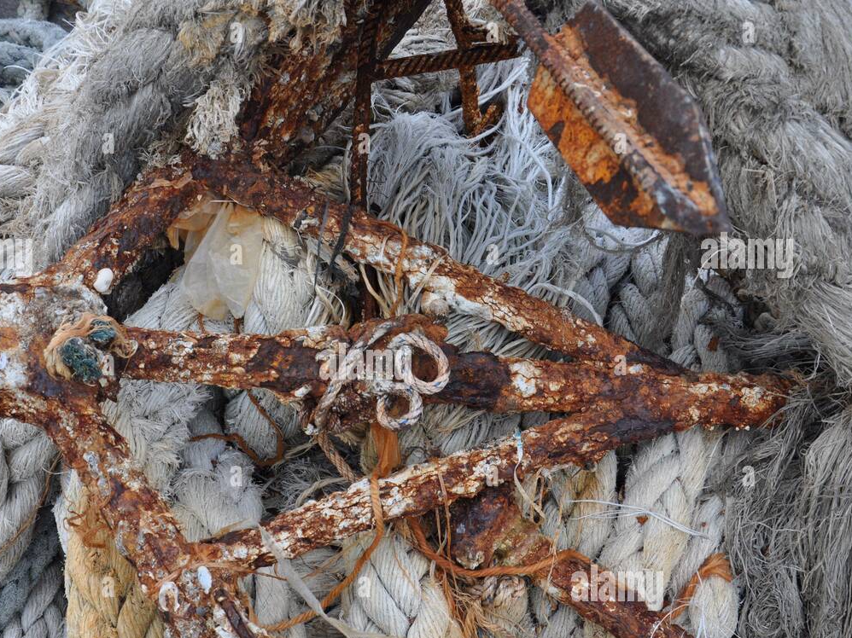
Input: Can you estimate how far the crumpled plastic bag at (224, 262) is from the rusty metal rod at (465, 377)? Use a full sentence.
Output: Measured point to point, the rusty metal rod at (465, 377) and the crumpled plastic bag at (224, 262) are 0.25 m apart.
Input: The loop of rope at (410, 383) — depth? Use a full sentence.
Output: Relative to the camera, the loop of rope at (410, 383) sits at a depth of 1.31 m.
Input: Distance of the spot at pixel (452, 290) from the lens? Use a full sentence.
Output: The estimated depth of the spot at pixel (452, 290) from the camera is 1.38 m.
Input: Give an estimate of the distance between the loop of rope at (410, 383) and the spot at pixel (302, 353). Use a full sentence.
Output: The Euclidean distance from the loop of rope at (410, 383) to the spot at pixel (302, 353) measures 0.09 m.
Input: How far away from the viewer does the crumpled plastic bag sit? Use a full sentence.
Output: The depth at the crumpled plastic bag is 1.42 m.
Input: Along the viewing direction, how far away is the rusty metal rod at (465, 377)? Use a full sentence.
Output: The depth of the rusty metal rod at (465, 377) is 1.34 m.
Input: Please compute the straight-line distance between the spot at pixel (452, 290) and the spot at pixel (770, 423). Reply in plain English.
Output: Straight-line distance, the spot at pixel (452, 290) to the spot at pixel (770, 423): 0.32 m.
